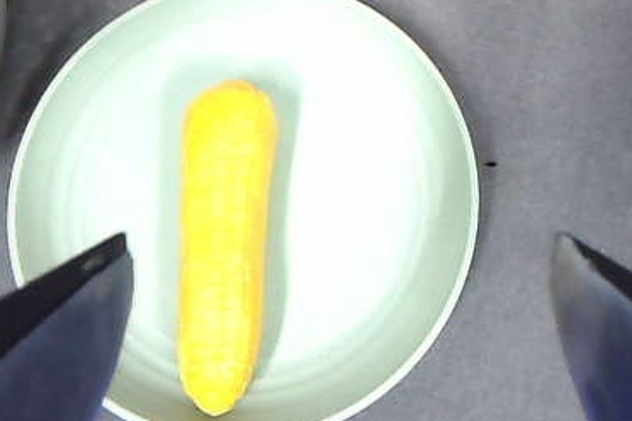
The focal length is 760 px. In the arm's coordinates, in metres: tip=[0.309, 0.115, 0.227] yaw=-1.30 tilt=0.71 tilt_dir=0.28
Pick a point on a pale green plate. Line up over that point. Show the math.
Pale green plate: pixel (372, 218)
Where the gripper would land: (339, 326)
Error right in the picture ~ 0.014 m
Error up in the picture ~ 0.047 m
Picture right, in the arm's axes = (cos(yaw), sin(yaw)) = (cos(-1.30), sin(-1.30)) = (0.267, -0.964)
Picture up, in the arm's axes = (-sin(yaw), cos(yaw)) = (0.964, 0.267)
Move = error right * picture right + error up * picture up = 0.014 * (0.267, -0.964) + 0.047 * (0.964, 0.267) = (0.049, -0.001) m
New position = tip + move = (0.309, 0.115) + (0.049, -0.001) = (0.358, 0.114) m
Distance to move = sqrt(0.049**2 + (-0.001)**2) = 0.049 m
Lined up before the move (within 0.02 m)? 0.049 >= 0.02, so no
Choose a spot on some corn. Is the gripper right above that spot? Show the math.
Corn: pixel (230, 136)
Where the gripper would land: (339, 326)
Error right in the picture ~ -0.046 m
Error up in the picture ~ 0.073 m
Picture right, in the arm's axes = (cos(yaw), sin(yaw)) = (cos(-1.30), sin(-1.30)) = (0.267, -0.964)
Picture up, in the arm's axes = (-sin(yaw), cos(yaw)) = (0.964, 0.267)
Move = error right * picture right + error up * picture up = -0.046 * (0.267, -0.964) + 0.073 * (0.964, 0.267) = (0.058, 0.064) m
New position = tip + move = (0.309, 0.115) + (0.058, 0.064) = (0.367, 0.179) m
Distance to move = sqrt(0.058**2 + 0.064**2) = 0.086 m
Lined up (within 0.02 m)? 0.086 >= 0.02, so no
